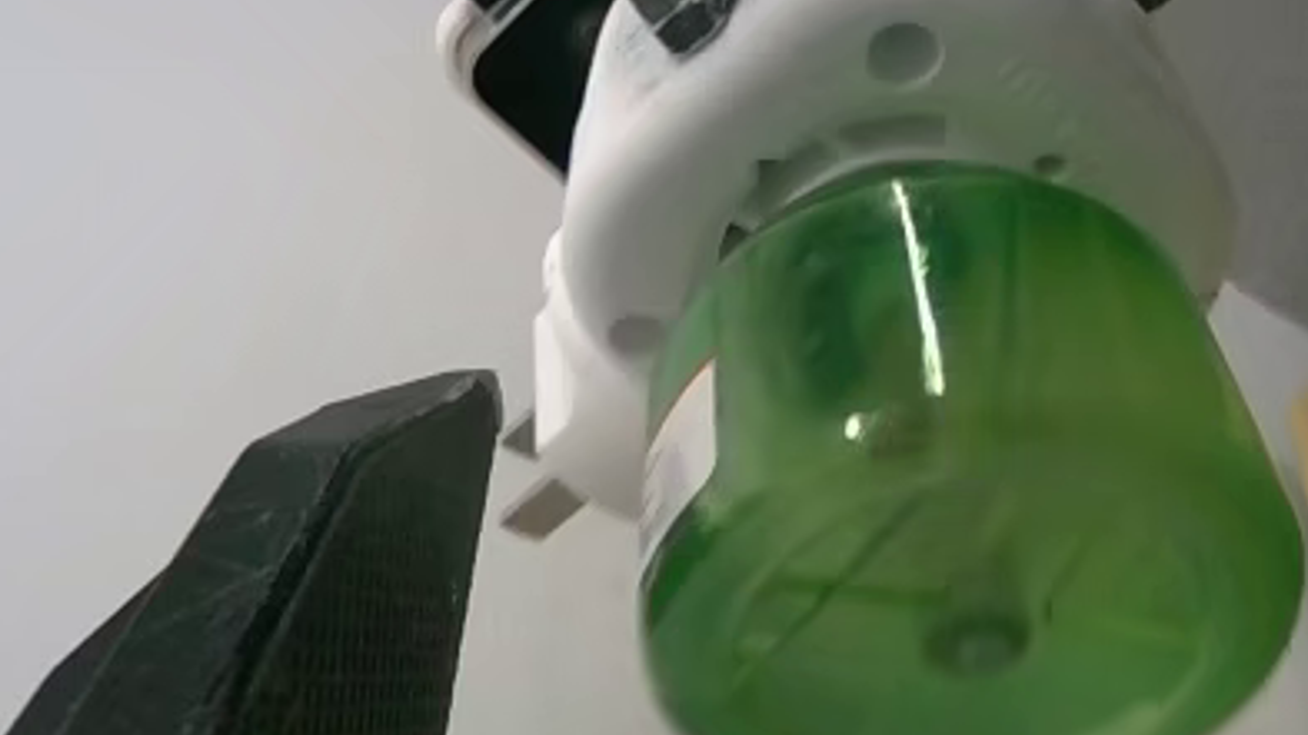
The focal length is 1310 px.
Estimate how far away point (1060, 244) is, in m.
0.10
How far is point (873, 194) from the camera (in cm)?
9.9
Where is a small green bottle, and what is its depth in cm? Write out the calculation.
Pixel: (966, 527)
Endpoints: (647, 492), (1283, 492)
Size in the image = 1283 − 647 = 636 px
Real size ≈ 4.5 cm
Distance = focal length × real size ÷ size in the image = 1310 × 4.5 ÷ 636 = 9.3 cm
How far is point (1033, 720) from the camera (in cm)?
9.8
